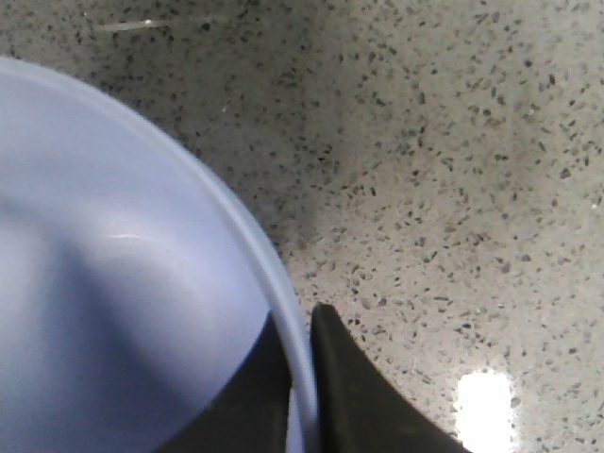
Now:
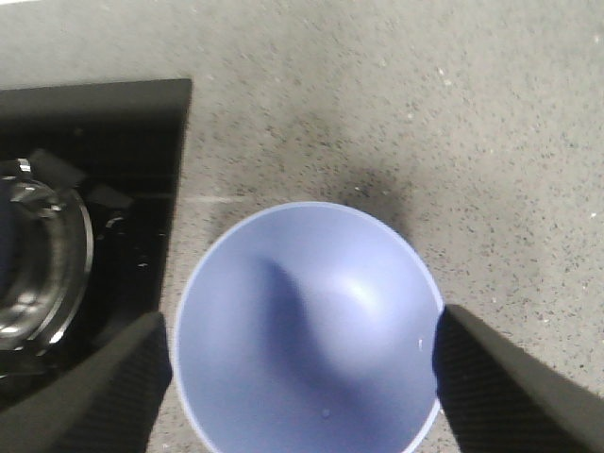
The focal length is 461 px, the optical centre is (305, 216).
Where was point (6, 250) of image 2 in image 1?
out of view
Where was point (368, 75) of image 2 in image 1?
out of view
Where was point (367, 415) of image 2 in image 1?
out of view
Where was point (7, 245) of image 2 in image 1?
out of view
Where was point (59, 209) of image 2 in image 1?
out of view
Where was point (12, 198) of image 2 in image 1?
out of view
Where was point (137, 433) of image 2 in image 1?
on the gripper
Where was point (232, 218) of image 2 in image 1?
out of view
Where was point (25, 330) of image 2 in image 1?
out of view
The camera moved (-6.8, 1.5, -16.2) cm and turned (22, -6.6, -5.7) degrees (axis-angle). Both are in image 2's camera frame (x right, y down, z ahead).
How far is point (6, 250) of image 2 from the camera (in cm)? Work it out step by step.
Same point in image 1: out of view, so can't triangulate
Depth by eye ≈ 30.6 cm
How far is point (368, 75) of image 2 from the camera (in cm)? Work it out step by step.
Same point in image 1: out of view, so can't triangulate
Depth by eye ≈ 36.4 cm
